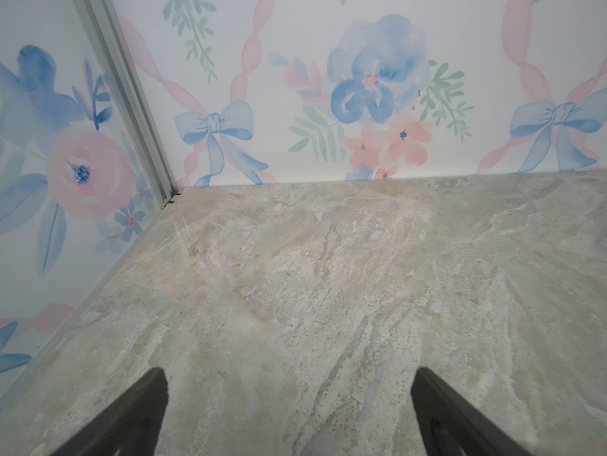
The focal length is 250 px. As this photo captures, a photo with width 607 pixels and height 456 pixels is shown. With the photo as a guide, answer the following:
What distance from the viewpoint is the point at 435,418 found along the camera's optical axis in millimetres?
80

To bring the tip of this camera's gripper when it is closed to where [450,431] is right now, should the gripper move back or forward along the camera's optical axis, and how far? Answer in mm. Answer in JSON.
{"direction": "back", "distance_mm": 20}

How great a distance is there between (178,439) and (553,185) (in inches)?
22.02

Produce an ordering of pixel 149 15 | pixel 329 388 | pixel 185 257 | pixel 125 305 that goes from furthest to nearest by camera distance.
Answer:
pixel 149 15 > pixel 185 257 > pixel 125 305 > pixel 329 388

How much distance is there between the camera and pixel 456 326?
0.231 m

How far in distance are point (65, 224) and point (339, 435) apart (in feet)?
1.277

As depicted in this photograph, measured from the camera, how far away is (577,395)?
185 mm

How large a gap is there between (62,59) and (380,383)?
1.663 feet

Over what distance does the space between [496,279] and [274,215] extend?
279 millimetres

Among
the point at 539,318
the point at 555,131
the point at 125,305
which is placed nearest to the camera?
the point at 539,318

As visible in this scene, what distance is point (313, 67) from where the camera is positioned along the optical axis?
0.409 m

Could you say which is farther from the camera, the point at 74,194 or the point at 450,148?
the point at 450,148

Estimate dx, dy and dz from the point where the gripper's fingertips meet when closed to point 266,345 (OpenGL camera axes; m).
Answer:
(-0.028, -0.045, -0.131)

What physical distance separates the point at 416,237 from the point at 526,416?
0.614 ft

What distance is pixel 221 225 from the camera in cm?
37.6

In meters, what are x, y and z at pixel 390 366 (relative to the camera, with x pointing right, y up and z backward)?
(0.069, -0.104, -0.205)

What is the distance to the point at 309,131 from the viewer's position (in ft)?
1.504

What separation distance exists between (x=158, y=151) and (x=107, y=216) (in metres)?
0.151

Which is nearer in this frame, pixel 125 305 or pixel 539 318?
pixel 539 318

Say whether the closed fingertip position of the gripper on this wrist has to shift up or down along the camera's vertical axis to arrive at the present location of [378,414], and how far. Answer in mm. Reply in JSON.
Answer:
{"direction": "down", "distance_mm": 70}

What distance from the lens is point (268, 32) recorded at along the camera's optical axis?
38.7 centimetres

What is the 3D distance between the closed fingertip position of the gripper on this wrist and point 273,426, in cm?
11.5

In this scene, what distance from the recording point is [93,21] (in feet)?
1.163

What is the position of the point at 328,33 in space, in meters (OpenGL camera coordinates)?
(0.036, 0.268, -0.385)

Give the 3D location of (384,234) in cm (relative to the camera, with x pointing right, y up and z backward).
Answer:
(10.5, -0.8, -33.9)

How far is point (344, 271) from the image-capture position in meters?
0.289

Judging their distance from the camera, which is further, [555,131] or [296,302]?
[555,131]
